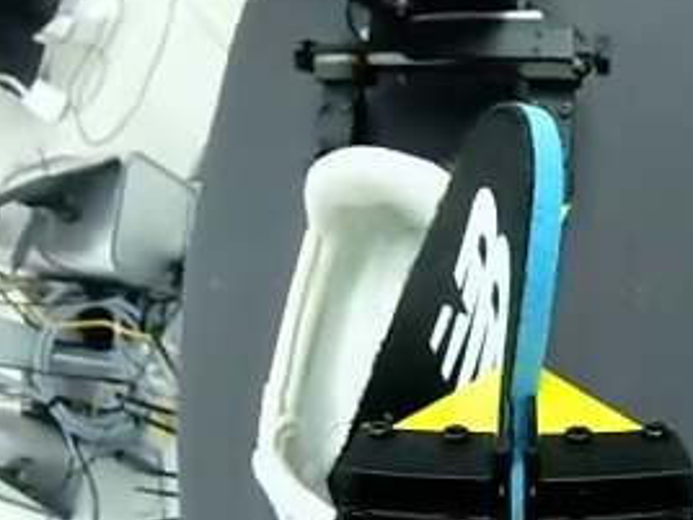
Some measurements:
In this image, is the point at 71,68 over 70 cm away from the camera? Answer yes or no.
Yes.
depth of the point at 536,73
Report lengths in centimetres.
19.8 cm.
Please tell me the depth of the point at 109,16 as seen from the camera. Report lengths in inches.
63.7 in.
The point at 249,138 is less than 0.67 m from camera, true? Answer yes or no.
Yes.
